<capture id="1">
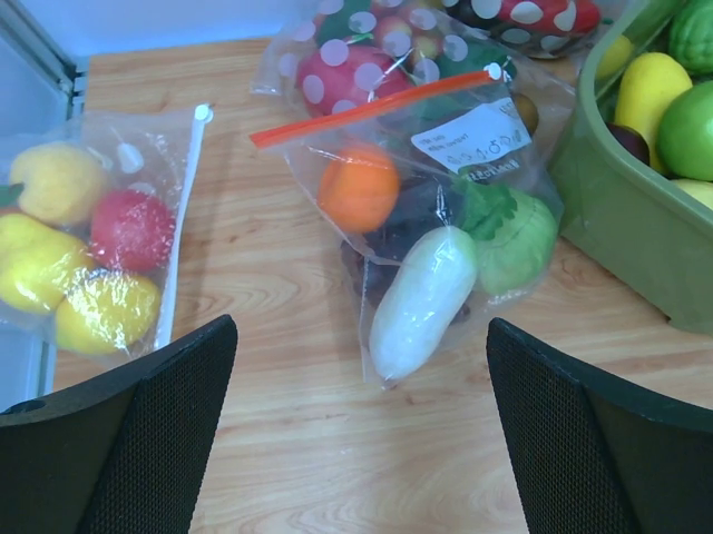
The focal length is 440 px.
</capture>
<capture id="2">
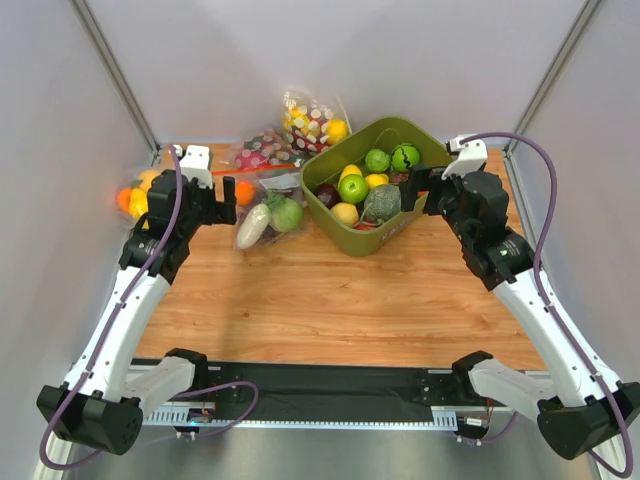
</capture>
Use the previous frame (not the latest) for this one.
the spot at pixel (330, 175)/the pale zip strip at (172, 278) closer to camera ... the spot at pixel (330, 175)
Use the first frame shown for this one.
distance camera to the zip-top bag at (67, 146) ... 40.0 cm
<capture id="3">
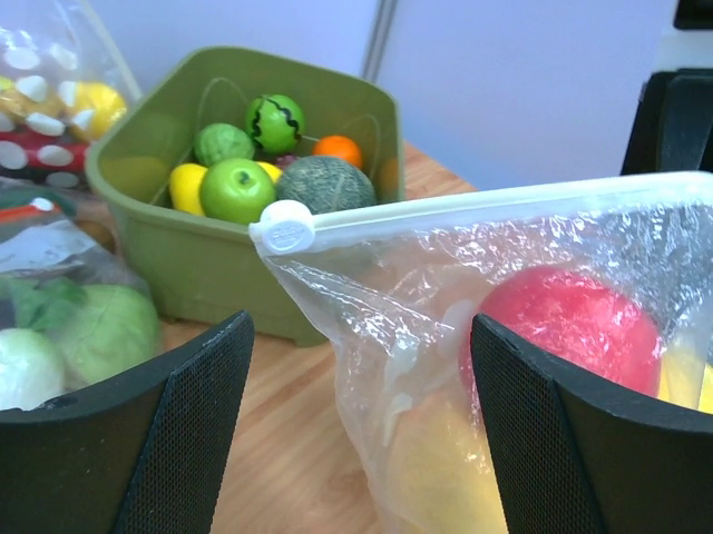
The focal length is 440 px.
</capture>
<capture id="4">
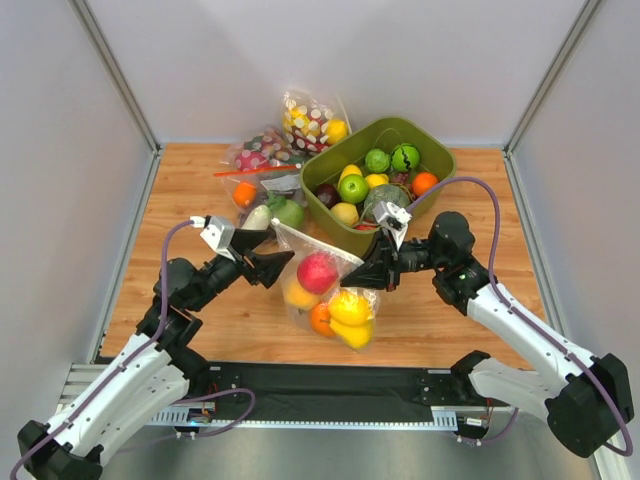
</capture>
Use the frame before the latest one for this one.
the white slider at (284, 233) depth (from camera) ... 12.9 cm
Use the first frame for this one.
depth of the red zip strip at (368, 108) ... 35.7 cm
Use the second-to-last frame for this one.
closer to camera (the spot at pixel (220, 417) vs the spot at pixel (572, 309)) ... the spot at pixel (220, 417)
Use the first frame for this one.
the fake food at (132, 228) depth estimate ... 37.9 cm
